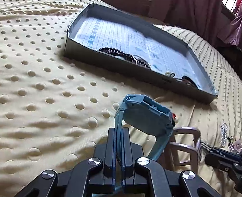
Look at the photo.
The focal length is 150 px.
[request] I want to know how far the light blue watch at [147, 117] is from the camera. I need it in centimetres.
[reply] Approx. 12.6 cm
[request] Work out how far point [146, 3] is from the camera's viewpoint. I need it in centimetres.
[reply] Approx. 96.2 cm
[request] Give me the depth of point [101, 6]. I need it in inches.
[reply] Approx. 14.3 in
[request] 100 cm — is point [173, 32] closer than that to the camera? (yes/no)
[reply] Yes
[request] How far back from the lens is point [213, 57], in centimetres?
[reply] Approx. 52.1 cm
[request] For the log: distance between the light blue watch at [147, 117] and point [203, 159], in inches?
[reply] Approx. 4.7 in
